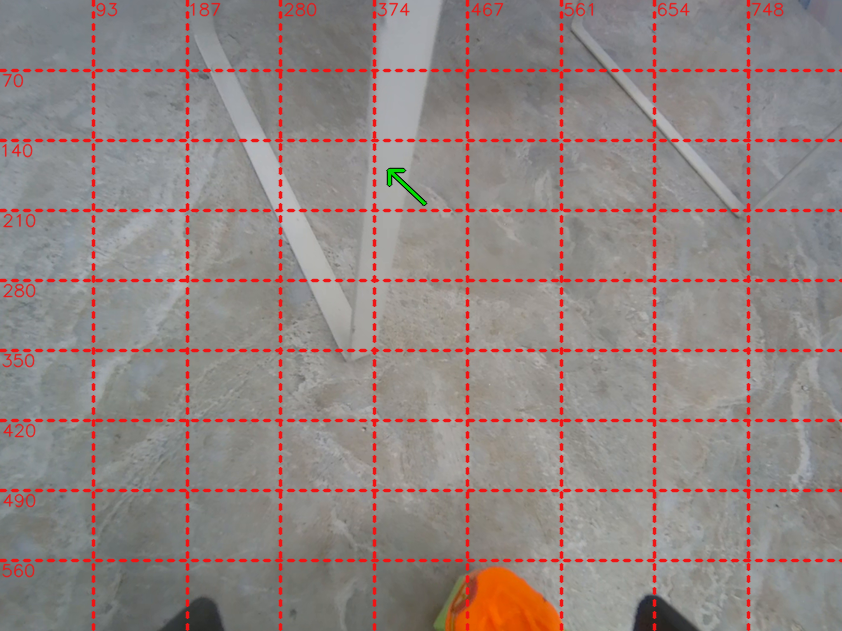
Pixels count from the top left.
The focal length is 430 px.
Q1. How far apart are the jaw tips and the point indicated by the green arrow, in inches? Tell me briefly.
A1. Something like 3.7 inches.

